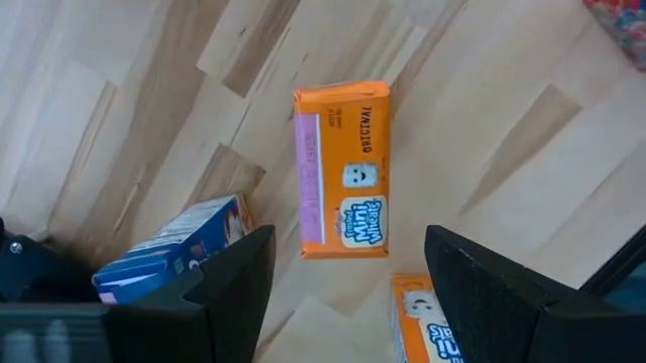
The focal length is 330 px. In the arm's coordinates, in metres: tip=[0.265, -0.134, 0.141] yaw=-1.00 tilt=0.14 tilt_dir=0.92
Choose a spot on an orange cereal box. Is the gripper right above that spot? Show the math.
Orange cereal box: pixel (343, 168)
Going straight down, the gripper lands at: (353, 216)
Gap right in the image ≈ -0.004 m
Gap up in the image ≈ 0.019 m
Image right, in the arm's axes = (cos(yaw), sin(yaw)) = (cos(-1.00), sin(-1.00)) = (0.540, -0.841)
Image up, in the arm's axes = (-sin(yaw), cos(yaw)) = (0.841, 0.540)
Move = gap right * image right + gap up * image up = -0.004 * (0.540, -0.841) + 0.019 * (0.841, 0.540) = (0.014, 0.014) m
Target = tip + move = (0.265, -0.134) + (0.014, 0.014) = (0.279, -0.120) m
Distance to move = sqrt(0.014^2 + 0.014^2) = 0.01980 m
Lined up (within 0.02 m)? 0.01980 < 0.02, so yes
